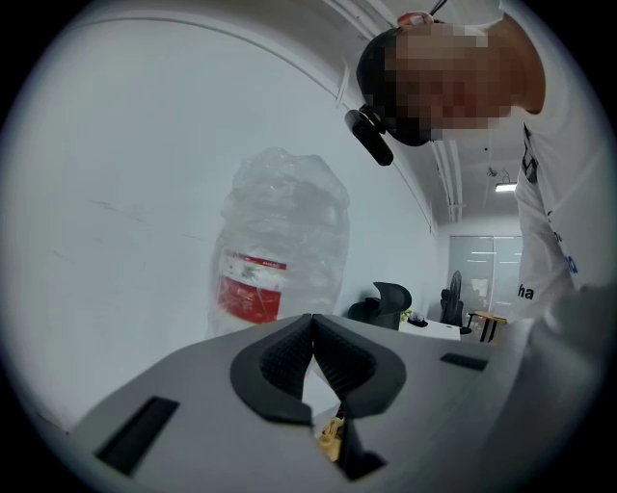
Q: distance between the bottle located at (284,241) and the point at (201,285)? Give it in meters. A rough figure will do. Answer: 0.28 m
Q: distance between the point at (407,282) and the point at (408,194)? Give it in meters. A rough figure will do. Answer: 0.88 m
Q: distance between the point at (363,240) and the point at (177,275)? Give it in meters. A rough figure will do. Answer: 0.75 m
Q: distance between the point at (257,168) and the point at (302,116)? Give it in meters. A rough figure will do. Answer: 0.52 m
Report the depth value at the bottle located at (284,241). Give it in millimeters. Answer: 193 mm
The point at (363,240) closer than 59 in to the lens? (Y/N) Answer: Y
